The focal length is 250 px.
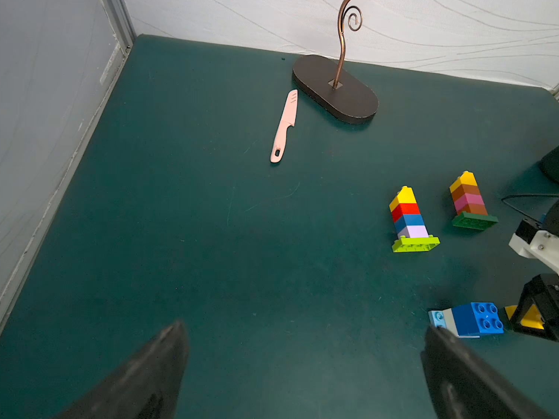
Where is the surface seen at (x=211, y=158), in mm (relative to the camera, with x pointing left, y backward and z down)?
(115, -440, -83)

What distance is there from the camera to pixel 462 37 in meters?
0.55

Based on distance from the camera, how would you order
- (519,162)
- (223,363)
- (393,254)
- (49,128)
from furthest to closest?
(519,162)
(49,128)
(393,254)
(223,363)

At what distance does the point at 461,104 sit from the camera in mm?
566

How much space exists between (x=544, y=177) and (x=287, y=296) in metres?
0.60

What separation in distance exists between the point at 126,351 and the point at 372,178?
420 mm

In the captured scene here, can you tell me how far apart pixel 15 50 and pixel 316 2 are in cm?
50.5

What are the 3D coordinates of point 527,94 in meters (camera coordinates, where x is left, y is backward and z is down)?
(-0.692, -0.613, -0.299)

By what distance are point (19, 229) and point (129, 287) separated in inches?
7.59

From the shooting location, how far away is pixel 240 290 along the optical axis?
341mm

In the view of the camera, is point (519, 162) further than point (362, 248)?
Yes

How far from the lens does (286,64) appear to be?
22.82 inches

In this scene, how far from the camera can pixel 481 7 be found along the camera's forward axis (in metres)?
0.50

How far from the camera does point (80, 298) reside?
0.33m

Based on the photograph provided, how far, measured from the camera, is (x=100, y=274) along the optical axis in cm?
34.4

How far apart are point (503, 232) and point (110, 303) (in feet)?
2.00

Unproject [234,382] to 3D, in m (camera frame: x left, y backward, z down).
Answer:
(0.049, -0.296, 0.182)

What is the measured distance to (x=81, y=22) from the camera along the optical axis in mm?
478

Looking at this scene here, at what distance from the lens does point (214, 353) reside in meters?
0.31

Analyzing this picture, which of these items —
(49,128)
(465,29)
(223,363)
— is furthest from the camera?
(465,29)

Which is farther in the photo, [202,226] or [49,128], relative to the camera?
[49,128]

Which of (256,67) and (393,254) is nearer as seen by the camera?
(393,254)

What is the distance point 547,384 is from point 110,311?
56.4 cm
